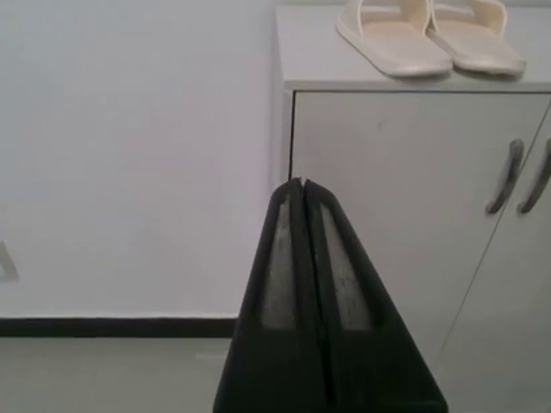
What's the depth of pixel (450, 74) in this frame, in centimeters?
34.7 cm
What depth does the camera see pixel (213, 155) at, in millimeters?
628 mm
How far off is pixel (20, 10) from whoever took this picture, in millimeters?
504 mm
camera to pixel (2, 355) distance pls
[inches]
31.9 in
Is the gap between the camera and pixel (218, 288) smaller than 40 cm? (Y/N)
N
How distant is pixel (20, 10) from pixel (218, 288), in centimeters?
51.6 cm
